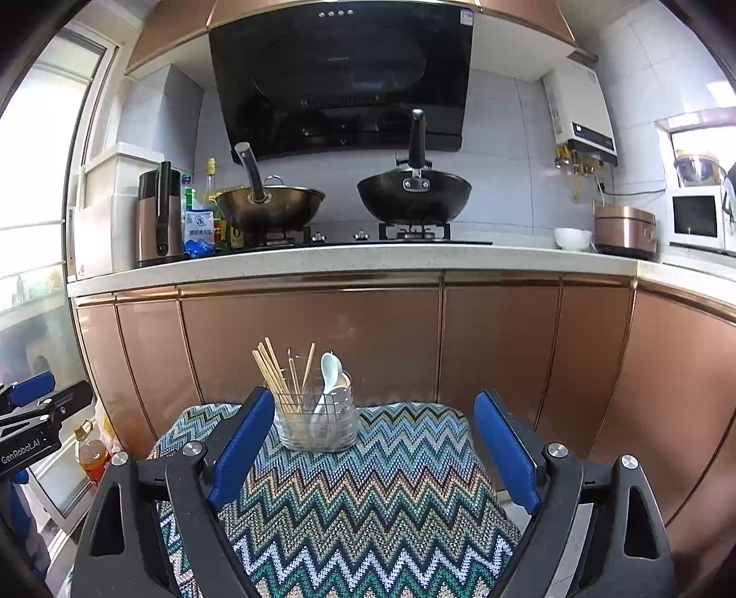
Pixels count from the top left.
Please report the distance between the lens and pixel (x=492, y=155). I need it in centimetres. roughly 98.0 centimetres
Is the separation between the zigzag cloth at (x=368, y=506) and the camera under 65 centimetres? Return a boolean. true
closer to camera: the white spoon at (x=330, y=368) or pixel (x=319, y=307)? the white spoon at (x=330, y=368)
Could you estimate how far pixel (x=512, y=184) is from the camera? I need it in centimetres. roughly 101.2 centimetres
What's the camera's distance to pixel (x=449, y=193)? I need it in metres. roughly 0.640 metres
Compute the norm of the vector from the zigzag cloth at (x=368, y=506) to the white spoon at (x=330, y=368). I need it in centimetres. roughly 22.2 centimetres
